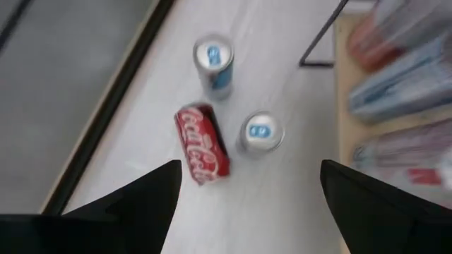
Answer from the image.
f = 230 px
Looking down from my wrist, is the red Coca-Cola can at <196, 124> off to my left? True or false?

True

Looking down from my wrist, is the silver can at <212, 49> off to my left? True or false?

True

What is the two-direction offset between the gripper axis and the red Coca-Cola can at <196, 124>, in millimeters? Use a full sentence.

The alignment correction needed for the red Coca-Cola can at <196, 124> in the gripper's own frame is 57 mm left and 54 mm down.

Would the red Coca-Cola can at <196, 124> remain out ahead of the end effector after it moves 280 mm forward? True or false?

False

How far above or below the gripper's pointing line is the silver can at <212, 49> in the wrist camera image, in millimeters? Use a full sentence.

To bring the jaws onto the silver can at <212, 49> vertically in the wrist view, the gripper should travel 52 mm up.

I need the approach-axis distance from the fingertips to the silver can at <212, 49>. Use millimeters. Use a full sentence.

The silver can at <212, 49> lies ahead of the gripper tips, along the gripper axis, by 206 mm.

